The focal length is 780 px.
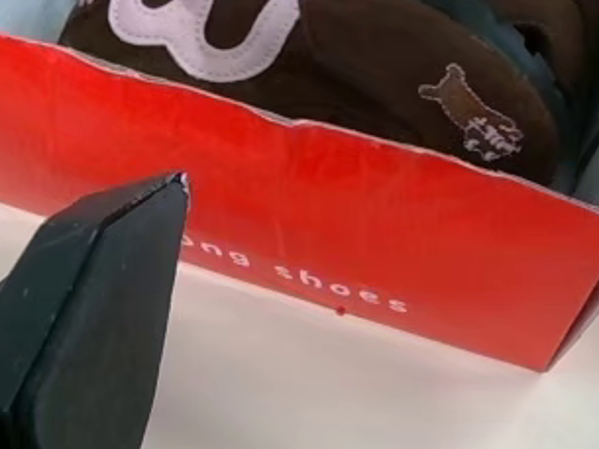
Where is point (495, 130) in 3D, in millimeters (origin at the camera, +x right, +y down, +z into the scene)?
(51, -24, 196)

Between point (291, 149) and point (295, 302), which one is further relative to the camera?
point (295, 302)

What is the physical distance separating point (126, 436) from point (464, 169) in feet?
0.348

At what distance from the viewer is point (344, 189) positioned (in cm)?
19.0

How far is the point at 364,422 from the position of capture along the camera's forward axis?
0.219 meters

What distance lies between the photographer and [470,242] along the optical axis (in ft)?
0.614

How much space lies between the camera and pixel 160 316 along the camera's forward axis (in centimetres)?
9.6

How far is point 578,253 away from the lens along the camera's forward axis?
6.87 inches

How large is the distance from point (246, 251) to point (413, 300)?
1.98 inches

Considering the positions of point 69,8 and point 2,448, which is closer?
point 2,448

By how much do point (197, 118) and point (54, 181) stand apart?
2.77 inches

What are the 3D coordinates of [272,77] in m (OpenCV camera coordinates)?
(-0.007, -0.040, 0.212)

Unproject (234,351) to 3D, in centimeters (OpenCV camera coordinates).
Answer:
(-1.8, 3.7, 23.1)

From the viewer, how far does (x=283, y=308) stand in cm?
23.9

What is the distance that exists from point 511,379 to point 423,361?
0.026 meters

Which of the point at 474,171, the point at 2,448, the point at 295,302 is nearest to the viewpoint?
the point at 2,448

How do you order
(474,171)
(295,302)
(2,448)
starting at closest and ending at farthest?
(2,448) < (474,171) < (295,302)

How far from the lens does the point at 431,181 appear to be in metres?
0.175

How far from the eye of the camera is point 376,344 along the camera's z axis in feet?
0.759

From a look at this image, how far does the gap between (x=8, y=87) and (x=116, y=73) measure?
0.037 m

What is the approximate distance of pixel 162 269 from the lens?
9.7 centimetres

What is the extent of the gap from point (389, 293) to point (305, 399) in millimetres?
38

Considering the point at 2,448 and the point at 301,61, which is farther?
the point at 301,61
